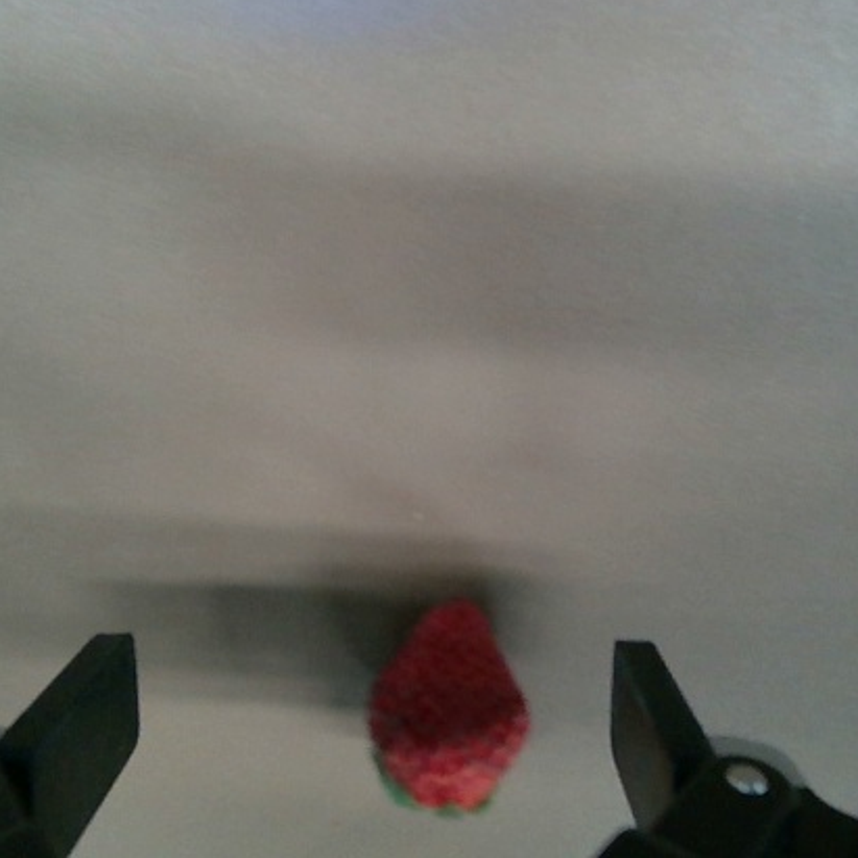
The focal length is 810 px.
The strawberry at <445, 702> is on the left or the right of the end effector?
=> Right
